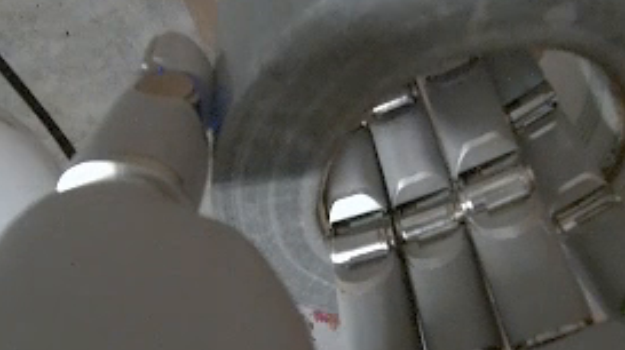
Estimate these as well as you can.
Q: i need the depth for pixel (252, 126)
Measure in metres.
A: 0.097
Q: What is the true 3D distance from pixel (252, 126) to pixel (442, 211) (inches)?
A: 1.6
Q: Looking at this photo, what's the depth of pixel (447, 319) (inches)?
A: 3.6
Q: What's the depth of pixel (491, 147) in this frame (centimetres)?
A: 9.9
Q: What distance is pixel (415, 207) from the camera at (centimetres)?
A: 10.4
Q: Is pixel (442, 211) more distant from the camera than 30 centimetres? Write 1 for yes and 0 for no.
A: 0
